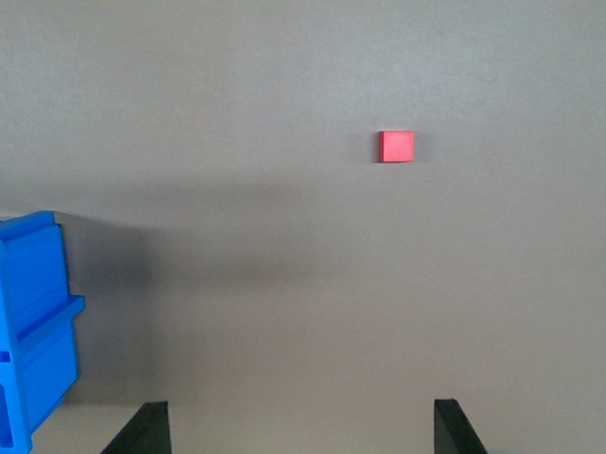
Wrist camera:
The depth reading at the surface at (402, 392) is 63.2 centimeters.
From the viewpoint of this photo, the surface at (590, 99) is 53.4 centimeters away.
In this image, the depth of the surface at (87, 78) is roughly 55.5 centimeters.
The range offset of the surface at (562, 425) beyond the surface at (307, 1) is 10.9 centimeters.
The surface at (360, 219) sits 57.9 centimeters from the camera.
